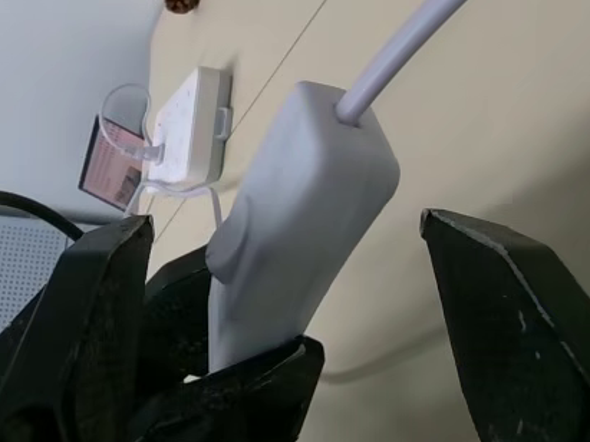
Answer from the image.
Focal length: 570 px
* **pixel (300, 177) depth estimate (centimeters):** 8.5
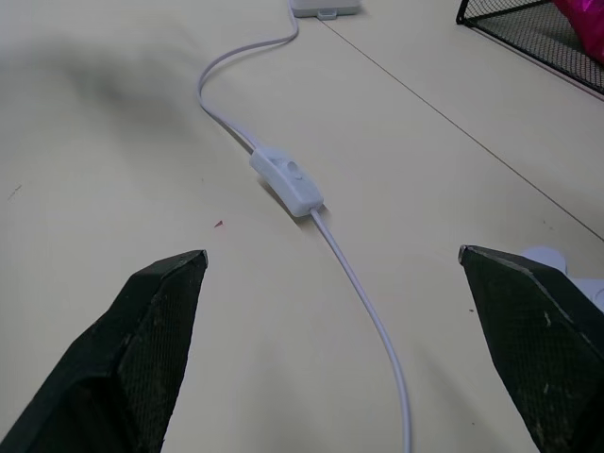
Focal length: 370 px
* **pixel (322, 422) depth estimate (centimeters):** 16.5
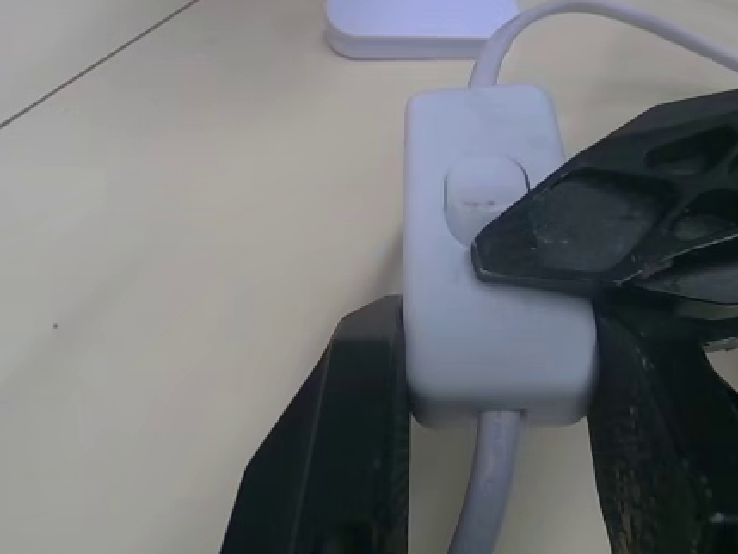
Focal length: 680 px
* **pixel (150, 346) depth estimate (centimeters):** 18.0
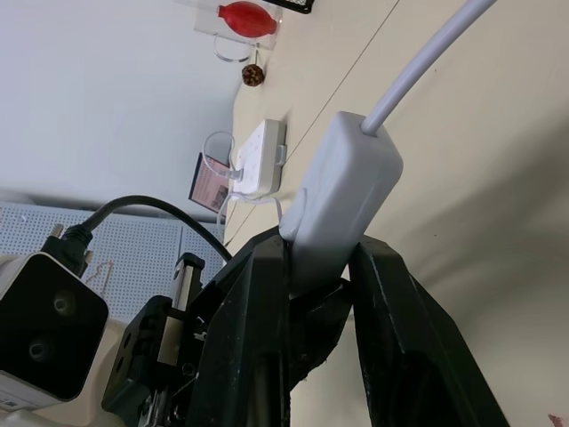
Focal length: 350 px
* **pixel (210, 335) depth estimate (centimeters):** 6.5
